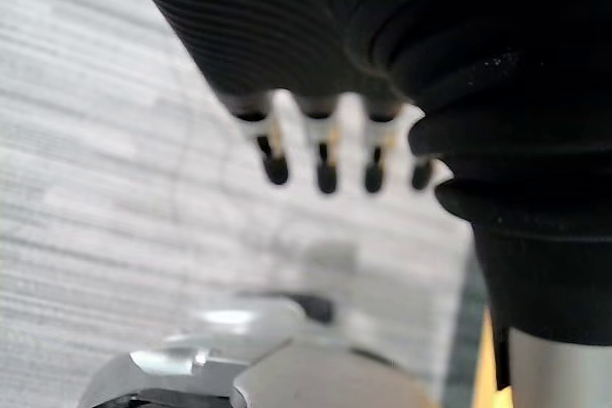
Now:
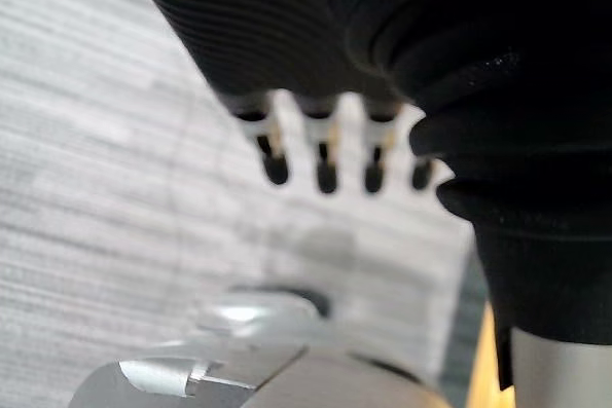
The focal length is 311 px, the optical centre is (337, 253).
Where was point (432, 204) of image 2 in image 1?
[431, 204]
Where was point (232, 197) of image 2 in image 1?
[236, 207]
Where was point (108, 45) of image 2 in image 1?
[112, 64]
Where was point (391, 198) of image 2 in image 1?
[391, 201]
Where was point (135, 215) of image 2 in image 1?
[142, 227]
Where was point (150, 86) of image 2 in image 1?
[153, 103]
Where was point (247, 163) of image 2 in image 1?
[250, 174]
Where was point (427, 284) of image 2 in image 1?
[429, 286]
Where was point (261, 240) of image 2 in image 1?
[265, 249]
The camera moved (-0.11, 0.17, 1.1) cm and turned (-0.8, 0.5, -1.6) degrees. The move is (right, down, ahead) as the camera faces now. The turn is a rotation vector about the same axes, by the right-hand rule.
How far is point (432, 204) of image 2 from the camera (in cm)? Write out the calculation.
In image 1: (431, 204)
Lens distortion: small
Corrected for the turn = (431, 204) rotated by (0.8, -0.5, 1.6) degrees = (430, 202)
Parallax in x = 430 - 432 = -2 px, too small to triangulate
Depth by eye ≈ 62.0 cm
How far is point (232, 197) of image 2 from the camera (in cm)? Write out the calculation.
In image 1: (236, 207)
Lens distortion: small
Corrected for the turn = (236, 207) rotated by (0.8, -0.5, 1.6) degrees = (234, 200)
Parallax in y = 200 - 197 = 3 px, too small to triangulate
Depth by eye ≈ 53.4 cm
